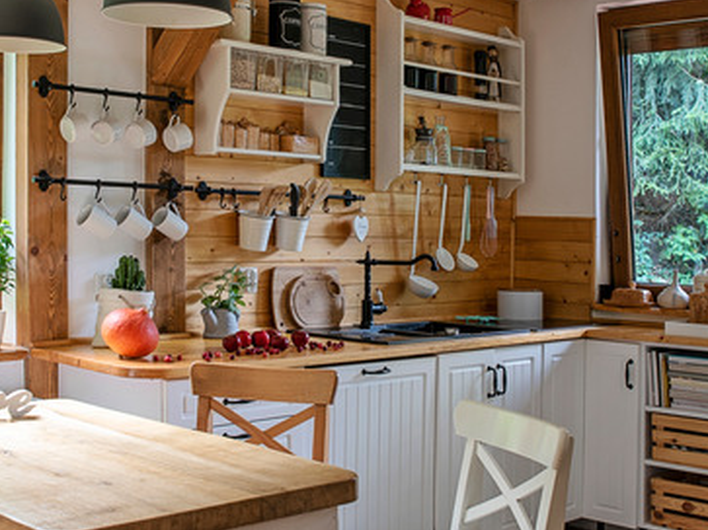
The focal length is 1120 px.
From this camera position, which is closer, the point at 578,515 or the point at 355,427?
the point at 355,427

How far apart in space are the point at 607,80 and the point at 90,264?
2635 millimetres

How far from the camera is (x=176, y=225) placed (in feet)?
12.8

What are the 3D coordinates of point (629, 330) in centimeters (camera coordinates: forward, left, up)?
(470, -113, -27)

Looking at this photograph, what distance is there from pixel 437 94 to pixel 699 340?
1473 mm

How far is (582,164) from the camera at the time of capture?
17.2 feet

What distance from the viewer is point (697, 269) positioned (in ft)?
16.6

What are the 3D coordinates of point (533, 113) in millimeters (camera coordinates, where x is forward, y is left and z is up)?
(5405, -855, 724)

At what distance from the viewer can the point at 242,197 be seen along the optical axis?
426 cm

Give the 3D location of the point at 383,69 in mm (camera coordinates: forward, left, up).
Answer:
(4712, -121, 825)

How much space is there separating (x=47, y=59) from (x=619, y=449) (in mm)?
2721

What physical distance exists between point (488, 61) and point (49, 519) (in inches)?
156

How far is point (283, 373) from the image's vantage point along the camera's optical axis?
109 inches

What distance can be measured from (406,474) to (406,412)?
0.22 metres

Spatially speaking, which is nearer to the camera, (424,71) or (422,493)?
(422,493)

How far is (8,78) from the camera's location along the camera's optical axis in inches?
144

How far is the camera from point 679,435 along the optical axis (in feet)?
14.8

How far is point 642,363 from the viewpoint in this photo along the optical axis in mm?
4584

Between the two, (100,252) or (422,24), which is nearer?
(100,252)

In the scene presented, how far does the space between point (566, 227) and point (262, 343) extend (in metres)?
2.17

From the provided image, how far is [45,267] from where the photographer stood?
11.9 ft
